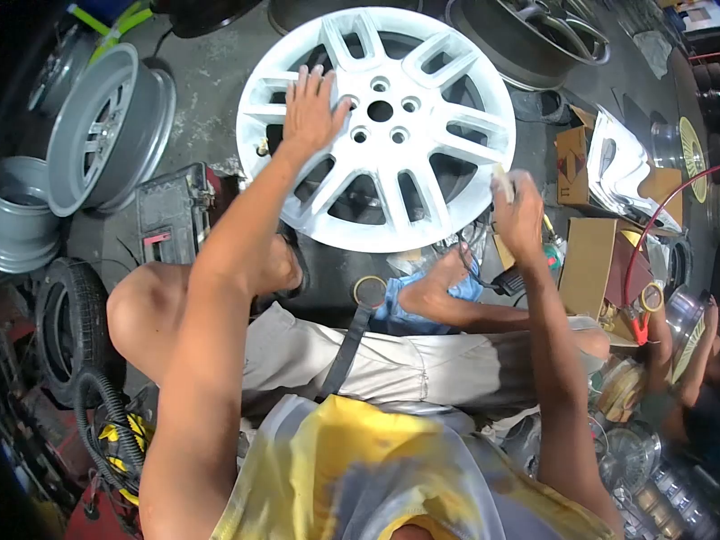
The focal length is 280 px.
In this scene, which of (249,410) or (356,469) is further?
(249,410)

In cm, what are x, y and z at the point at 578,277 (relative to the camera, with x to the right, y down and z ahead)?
(61.7, 1.6, 60.6)

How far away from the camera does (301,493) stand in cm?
15.9

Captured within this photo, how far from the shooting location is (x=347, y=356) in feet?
1.204

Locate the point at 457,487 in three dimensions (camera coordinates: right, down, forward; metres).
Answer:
(0.074, 0.178, 0.163)

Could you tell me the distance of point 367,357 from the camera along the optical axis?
0.385 meters

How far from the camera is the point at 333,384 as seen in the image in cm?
33.3

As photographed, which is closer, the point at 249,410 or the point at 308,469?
the point at 308,469

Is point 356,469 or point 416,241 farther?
point 416,241

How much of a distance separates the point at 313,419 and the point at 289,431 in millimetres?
29

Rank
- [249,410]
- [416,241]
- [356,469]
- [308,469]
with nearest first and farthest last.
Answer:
[308,469]
[356,469]
[249,410]
[416,241]

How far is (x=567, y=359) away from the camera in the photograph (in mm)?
278

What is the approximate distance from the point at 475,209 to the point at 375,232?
0.604 feet

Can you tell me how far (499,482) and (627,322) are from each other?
0.905 m

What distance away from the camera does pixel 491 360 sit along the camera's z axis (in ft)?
1.200

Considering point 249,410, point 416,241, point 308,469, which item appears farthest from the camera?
point 416,241

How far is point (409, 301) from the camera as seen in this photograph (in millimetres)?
650

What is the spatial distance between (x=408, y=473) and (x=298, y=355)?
0.212 meters

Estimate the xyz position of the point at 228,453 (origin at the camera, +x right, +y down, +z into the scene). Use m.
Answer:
(-0.104, 0.134, 0.157)

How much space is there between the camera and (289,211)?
0.456 m

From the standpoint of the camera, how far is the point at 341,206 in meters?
0.677

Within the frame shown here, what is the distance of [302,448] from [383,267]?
533 mm

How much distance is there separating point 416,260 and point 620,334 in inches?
32.96
